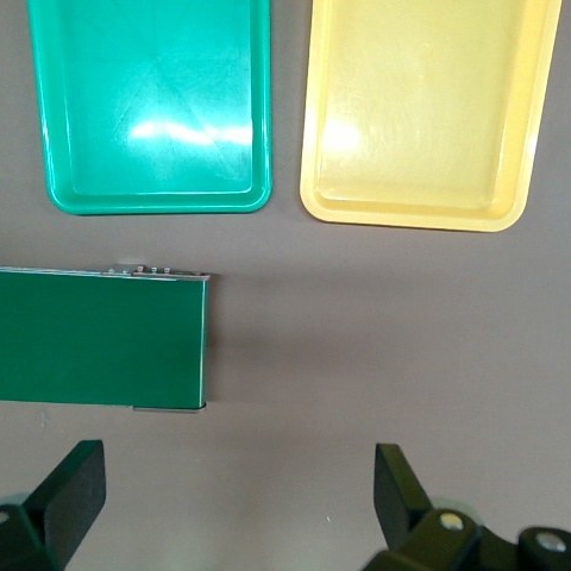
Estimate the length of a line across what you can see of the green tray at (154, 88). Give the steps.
Real span ≈ 25.2 cm
Edges: (39, 107), (269, 107)
Span in the image = 269 - 39 = 230 px
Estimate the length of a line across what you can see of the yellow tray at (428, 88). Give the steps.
Real span ≈ 26.6 cm
Edges: (306, 102), (541, 117)
Span in the image = √((541 - 306)² + (117 - 102)²) = 235 px
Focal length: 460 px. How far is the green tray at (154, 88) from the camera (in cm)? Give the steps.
Depth = focal length · real span / span in the image = 460 · 25.2 / 230 = 50.4 cm
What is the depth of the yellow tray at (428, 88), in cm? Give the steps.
Depth = focal length · real span / span in the image = 460 · 26.6 / 235 = 52.1 cm
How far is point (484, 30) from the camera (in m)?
0.515
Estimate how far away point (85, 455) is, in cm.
13.6
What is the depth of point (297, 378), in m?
0.597
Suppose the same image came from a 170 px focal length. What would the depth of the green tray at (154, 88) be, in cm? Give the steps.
Depth = focal length · real span / span in the image = 170 · 25.2 / 230 = 18.6 cm
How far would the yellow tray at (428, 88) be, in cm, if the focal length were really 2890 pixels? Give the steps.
Depth = focal length · real span / span in the image = 2890 · 26.6 / 235 = 327.1 cm
